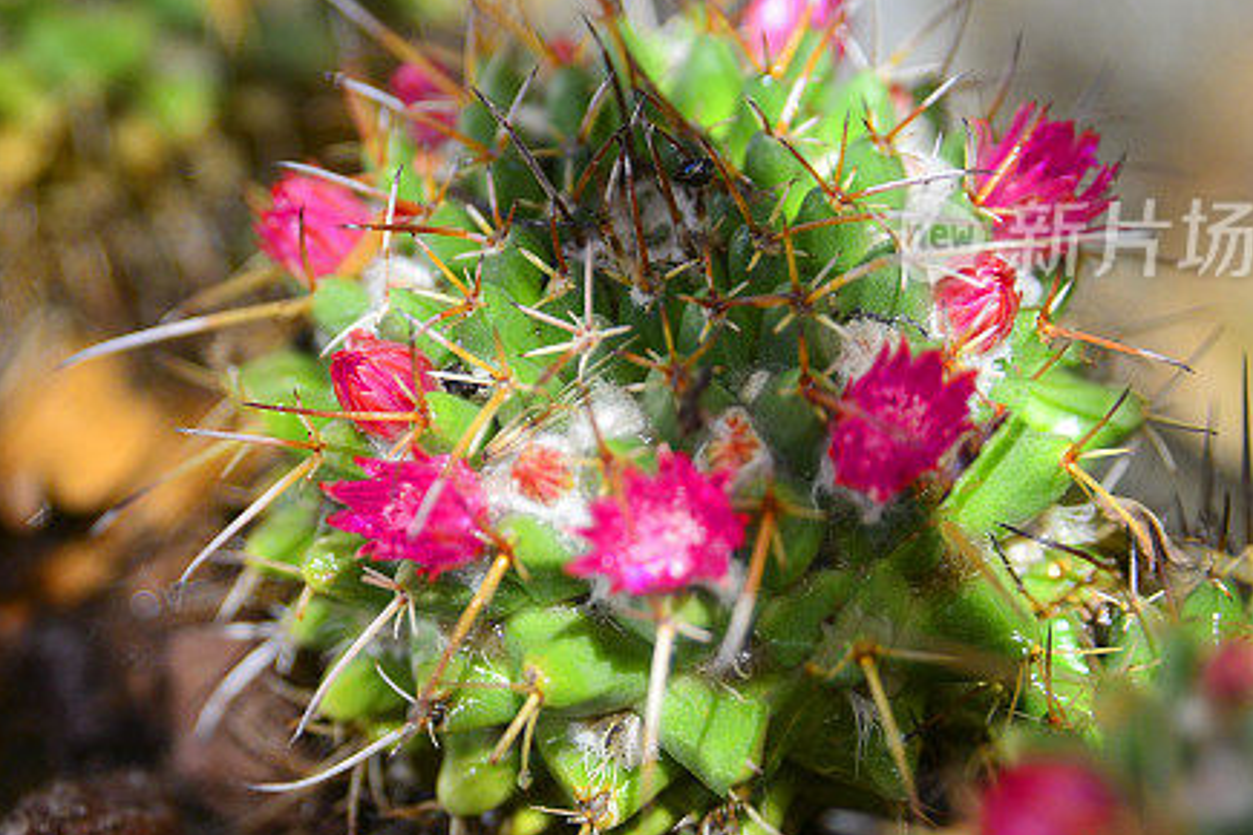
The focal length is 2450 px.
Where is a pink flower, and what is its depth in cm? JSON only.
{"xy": [661, 528], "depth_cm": 19.0}
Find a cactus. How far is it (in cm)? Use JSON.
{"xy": [681, 439], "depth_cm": 19.6}
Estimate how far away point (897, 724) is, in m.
0.20
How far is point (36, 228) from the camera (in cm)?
31.2
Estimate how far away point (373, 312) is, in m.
0.22
